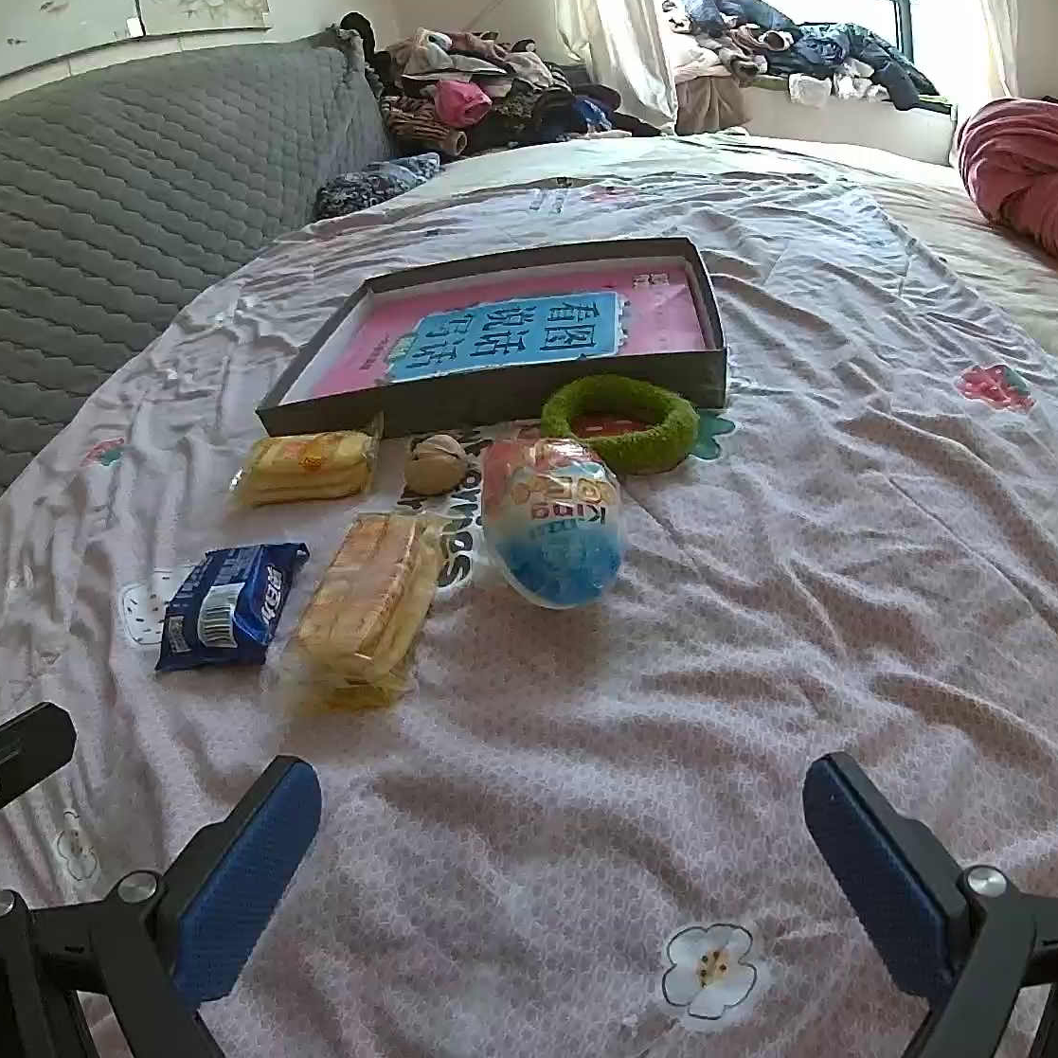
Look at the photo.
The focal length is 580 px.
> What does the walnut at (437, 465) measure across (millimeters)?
33 mm or so.
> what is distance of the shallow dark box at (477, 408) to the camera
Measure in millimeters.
It's roughly 332 mm from the lens.
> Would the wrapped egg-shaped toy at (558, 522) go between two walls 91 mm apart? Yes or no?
yes
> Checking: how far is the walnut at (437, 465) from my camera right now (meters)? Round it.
Approximately 0.29 m.
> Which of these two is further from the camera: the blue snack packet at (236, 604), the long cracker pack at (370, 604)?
That's the blue snack packet.
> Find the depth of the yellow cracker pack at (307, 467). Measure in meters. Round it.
I'd say 0.30 m.
